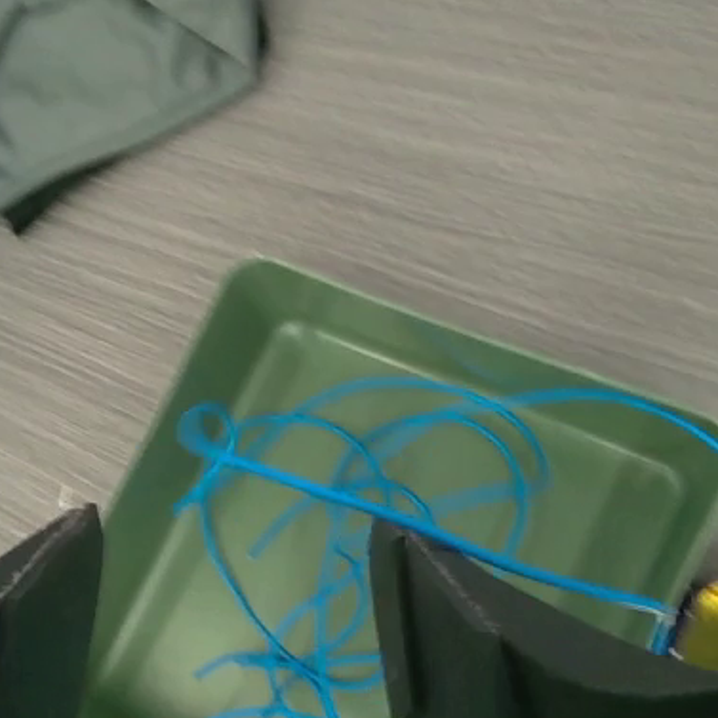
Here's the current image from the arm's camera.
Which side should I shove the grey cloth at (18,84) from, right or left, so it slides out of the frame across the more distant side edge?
Left
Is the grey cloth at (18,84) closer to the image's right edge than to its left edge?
No
